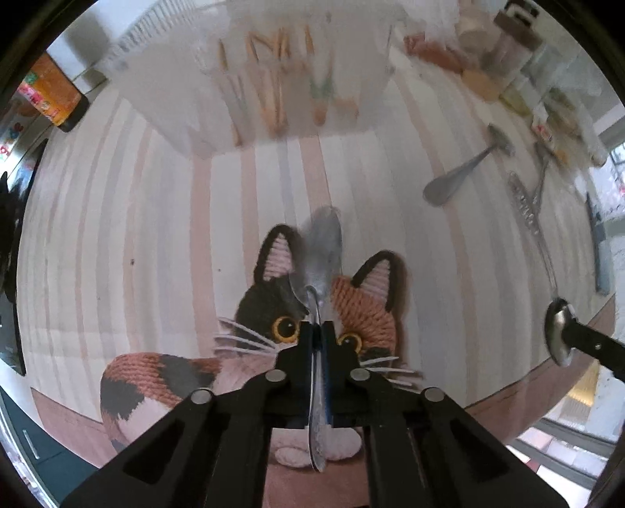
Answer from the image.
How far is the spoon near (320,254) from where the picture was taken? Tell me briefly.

14.3 centimetres from the camera.

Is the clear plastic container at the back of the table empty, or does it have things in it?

It has several things in it.

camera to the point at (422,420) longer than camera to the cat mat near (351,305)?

no

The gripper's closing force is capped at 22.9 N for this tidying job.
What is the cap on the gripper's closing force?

22.9 N

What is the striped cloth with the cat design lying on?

A table

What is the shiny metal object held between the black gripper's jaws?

It is a metal spoon.

